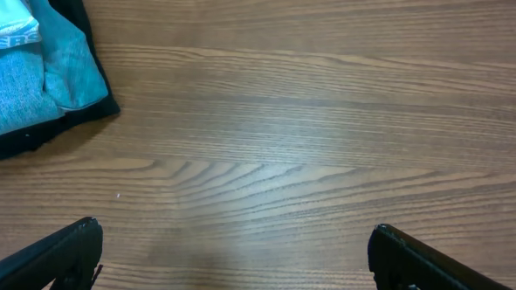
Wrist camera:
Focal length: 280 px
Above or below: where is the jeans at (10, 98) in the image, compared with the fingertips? In the image, the jeans at (10, 98) is above the fingertips.
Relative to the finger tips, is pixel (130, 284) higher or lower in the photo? Pixel (130, 284) is lower in the photo.
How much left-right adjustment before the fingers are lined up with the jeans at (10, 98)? Looks like 0.189 m left.
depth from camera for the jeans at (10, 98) 0.234 m, roughly.
